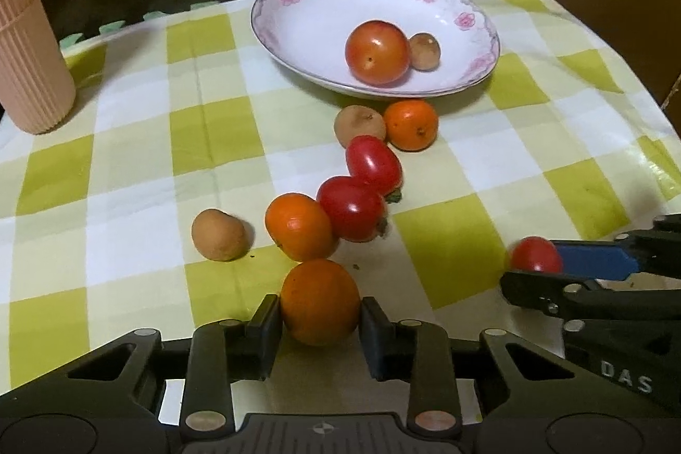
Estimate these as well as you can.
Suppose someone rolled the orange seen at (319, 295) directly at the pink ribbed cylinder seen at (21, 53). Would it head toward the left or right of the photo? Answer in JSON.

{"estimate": "left"}

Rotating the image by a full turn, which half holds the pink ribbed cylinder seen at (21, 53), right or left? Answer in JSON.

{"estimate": "left"}

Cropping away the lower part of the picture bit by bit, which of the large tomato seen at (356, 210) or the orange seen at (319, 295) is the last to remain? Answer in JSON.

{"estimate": "the large tomato"}

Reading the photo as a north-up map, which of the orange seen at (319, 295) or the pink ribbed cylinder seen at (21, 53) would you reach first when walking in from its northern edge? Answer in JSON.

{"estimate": "the pink ribbed cylinder"}

